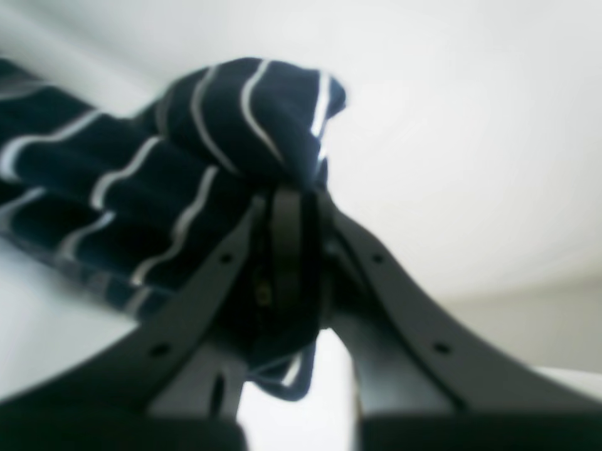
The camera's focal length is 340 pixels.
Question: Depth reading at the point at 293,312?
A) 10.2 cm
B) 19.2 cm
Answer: A) 10.2 cm

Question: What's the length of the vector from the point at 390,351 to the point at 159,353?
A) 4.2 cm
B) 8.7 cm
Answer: A) 4.2 cm

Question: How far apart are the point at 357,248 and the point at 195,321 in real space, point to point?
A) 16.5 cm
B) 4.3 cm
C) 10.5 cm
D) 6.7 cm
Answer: B) 4.3 cm

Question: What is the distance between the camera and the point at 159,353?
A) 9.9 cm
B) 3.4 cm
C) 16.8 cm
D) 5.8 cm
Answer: D) 5.8 cm

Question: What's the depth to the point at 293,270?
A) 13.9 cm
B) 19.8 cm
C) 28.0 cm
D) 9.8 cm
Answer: D) 9.8 cm

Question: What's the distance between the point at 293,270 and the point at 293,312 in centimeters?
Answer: 1.3 cm

